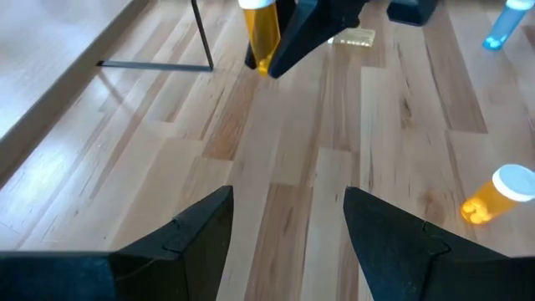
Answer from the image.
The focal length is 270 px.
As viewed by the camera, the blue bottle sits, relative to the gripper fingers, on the right.
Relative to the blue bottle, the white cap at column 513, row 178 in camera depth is closer.
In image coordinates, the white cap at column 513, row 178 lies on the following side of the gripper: right.
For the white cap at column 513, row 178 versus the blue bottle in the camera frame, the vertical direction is down.
